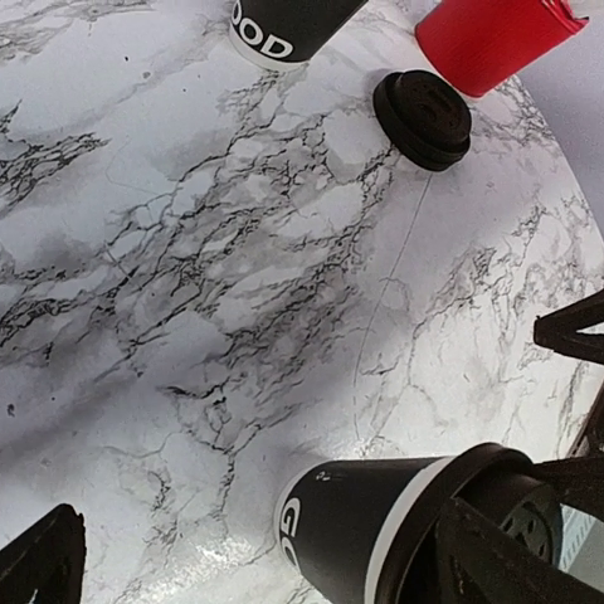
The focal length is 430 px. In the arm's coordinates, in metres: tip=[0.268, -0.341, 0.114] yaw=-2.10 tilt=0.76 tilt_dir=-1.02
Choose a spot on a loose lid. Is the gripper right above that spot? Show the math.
Loose lid: pixel (423, 120)
Going straight down, the gripper lands at: (169, 471)
Error right in the image: about 0.168 m
Error up in the image: about 0.227 m
Image right, in the arm's axes = (cos(yaw), sin(yaw)) = (cos(-2.10), sin(-2.10)) = (-0.505, -0.863)
Image up, in the arm's axes = (-sin(yaw), cos(yaw)) = (0.863, -0.505)
Move = error right * image right + error up * image up = 0.168 * (-0.505, -0.863) + 0.227 * (0.863, -0.505) = (0.111, -0.260) m
Target = tip + move = (0.268, -0.341) + (0.111, -0.260) = (0.379, -0.601) m
Distance to move = sqrt(0.111^2 + (-0.260)^2) = 0.283 m
Lined up (within 0.02 m)? 0.283 >= 0.02, so no
